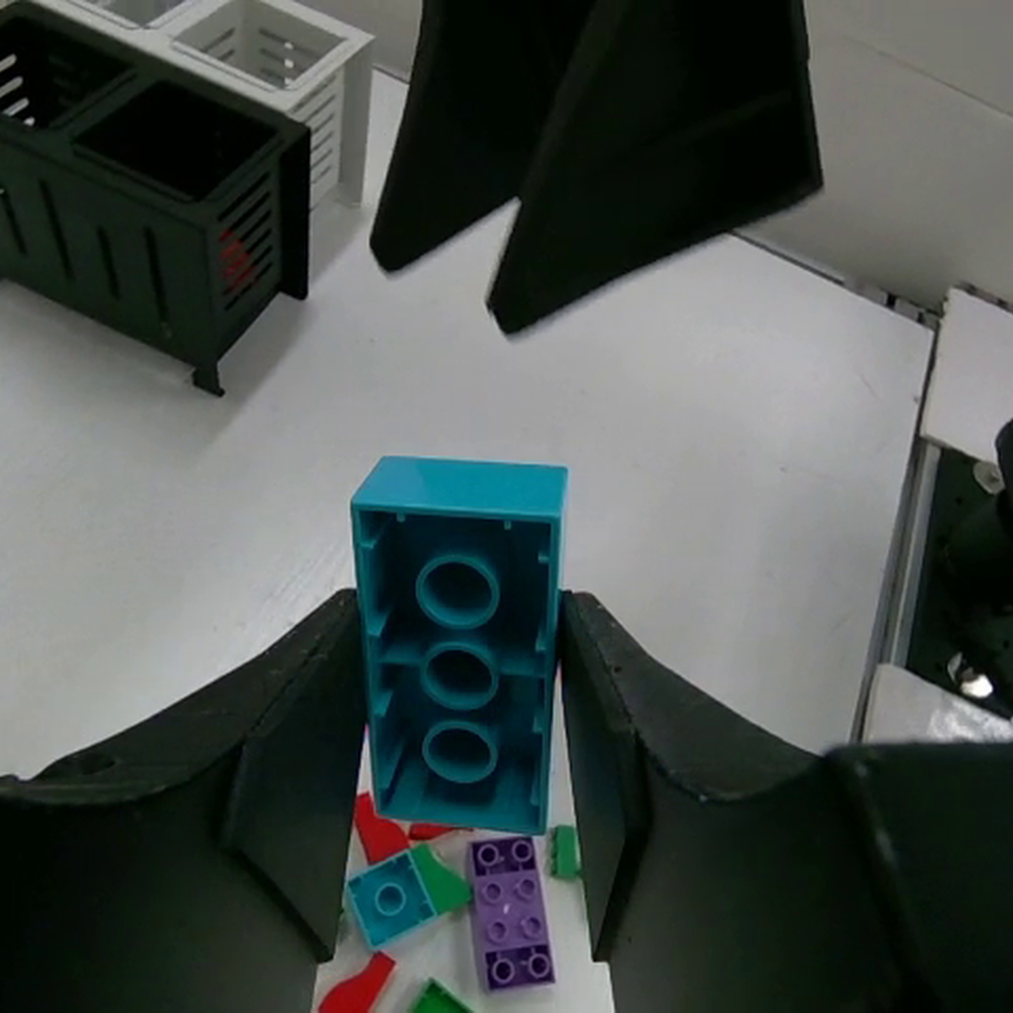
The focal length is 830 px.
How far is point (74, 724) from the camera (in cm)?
39.3
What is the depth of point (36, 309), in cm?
51.7
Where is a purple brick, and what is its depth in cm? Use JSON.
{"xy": [513, 950], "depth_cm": 36.4}
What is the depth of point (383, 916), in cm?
35.7
